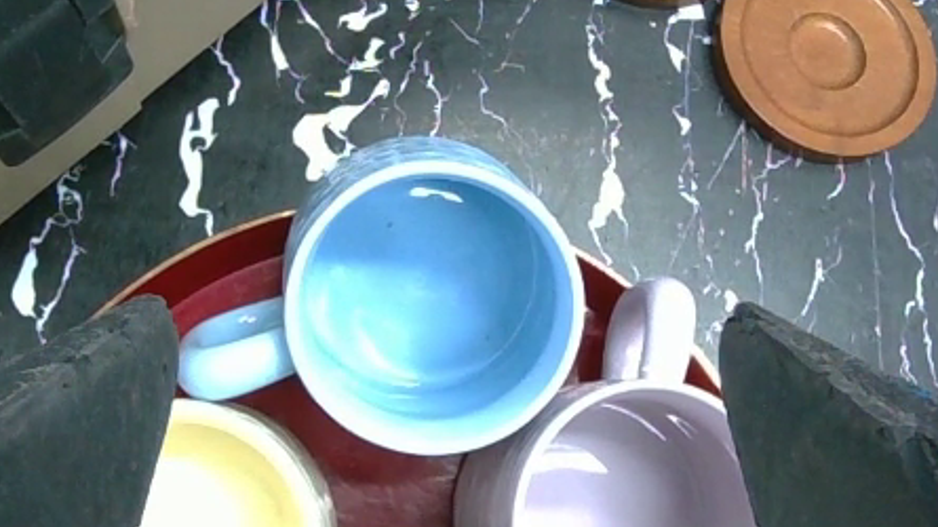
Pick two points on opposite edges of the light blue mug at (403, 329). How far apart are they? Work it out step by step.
True span ≈ 9.1 cm
Endpoints: (292, 232), (517, 427)
Span in the image = √((517 - 292)² + (427 - 232)²) = 298 px
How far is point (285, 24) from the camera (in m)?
0.404
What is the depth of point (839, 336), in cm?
39.9
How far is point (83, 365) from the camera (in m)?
0.113
